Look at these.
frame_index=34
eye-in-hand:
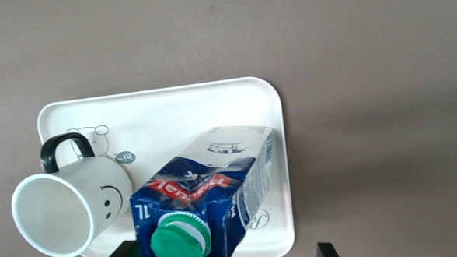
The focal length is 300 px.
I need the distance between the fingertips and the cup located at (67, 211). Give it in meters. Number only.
0.278
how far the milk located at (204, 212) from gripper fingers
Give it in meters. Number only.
0.025
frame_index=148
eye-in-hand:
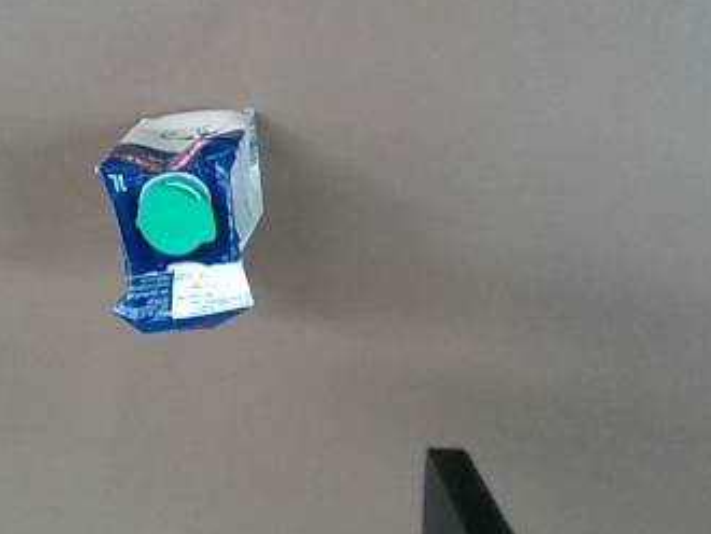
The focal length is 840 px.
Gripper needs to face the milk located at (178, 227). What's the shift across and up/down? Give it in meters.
0.014 to the left and 0.012 up
